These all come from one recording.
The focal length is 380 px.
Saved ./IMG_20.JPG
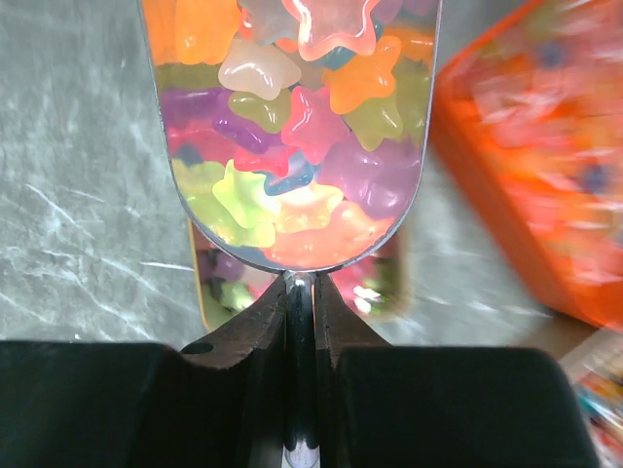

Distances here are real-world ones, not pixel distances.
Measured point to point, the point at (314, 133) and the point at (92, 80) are 20.5 centimetres apart.
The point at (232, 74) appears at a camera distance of 10.2 centimetres.
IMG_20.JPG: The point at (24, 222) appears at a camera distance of 24.3 centimetres.
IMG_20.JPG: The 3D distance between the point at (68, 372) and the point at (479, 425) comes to 3.4 centimetres.
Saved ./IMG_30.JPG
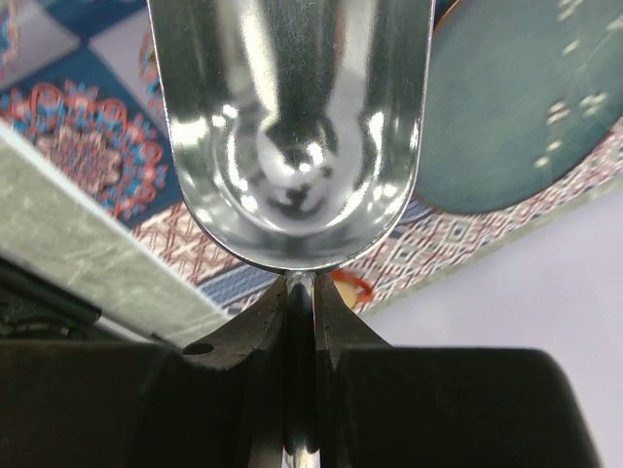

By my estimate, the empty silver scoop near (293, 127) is 10.7 centimetres from the camera.
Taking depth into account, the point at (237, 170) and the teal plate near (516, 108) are 28.5 centimetres apart.
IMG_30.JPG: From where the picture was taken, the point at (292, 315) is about 10.2 centimetres away.
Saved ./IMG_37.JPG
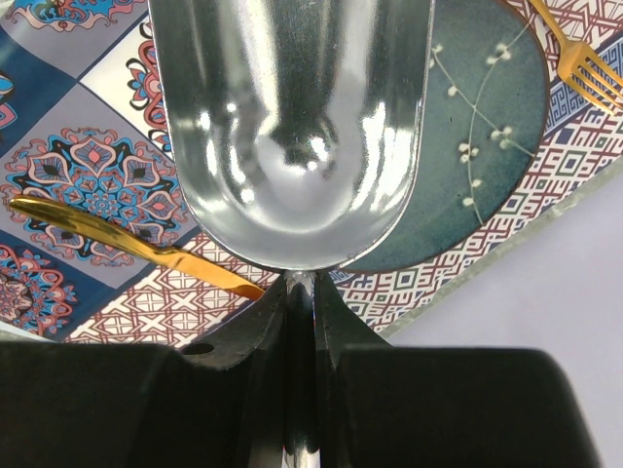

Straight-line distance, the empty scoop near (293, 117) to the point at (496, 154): 24.7 centimetres.
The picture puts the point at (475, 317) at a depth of 44.0 centimetres.
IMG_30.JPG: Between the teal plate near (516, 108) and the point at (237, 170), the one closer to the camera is the point at (237, 170).
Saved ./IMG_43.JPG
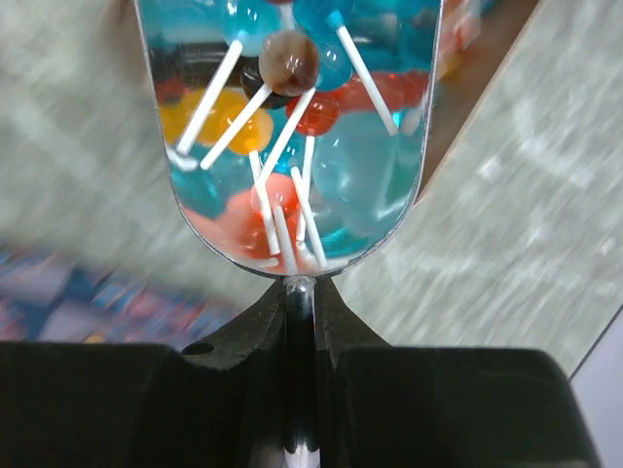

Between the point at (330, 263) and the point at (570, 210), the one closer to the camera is the point at (330, 263).
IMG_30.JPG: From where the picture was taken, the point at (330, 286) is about 12.3 centimetres away.
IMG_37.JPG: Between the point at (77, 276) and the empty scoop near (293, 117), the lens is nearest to the empty scoop near (293, 117).
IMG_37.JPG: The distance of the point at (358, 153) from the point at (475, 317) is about 39.1 centimetres.
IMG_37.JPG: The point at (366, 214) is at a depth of 11.6 centimetres.
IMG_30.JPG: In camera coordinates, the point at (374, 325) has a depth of 49.6 centimetres.
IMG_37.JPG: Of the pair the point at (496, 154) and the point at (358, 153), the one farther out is the point at (496, 154).
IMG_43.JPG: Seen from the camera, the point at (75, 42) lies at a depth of 19.8 centimetres.
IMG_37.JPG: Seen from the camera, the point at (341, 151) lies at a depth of 10.8 centimetres.
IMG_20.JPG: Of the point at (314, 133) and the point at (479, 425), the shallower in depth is the point at (479, 425).
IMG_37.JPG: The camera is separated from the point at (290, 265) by 11.8 centimetres.
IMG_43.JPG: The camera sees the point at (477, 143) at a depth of 30.1 centimetres.
